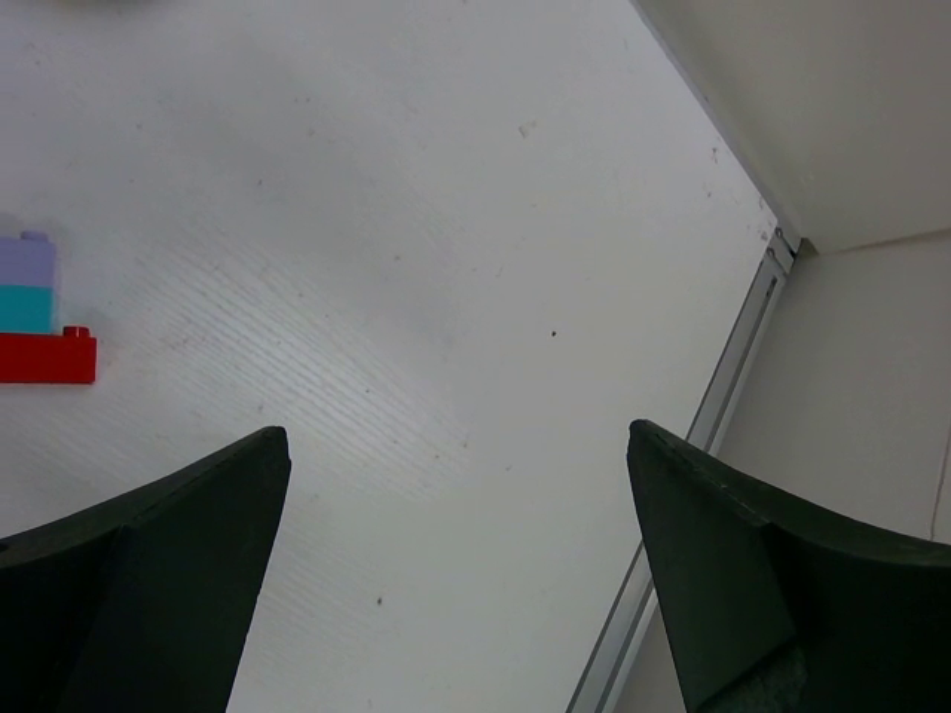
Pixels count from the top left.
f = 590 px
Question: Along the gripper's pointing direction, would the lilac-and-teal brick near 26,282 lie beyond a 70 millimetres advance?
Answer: Yep

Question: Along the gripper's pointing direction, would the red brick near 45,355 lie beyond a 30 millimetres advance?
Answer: Yep

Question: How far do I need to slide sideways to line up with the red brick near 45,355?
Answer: Close to 17.1 centimetres to the left.

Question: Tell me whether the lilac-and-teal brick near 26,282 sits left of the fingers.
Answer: Yep

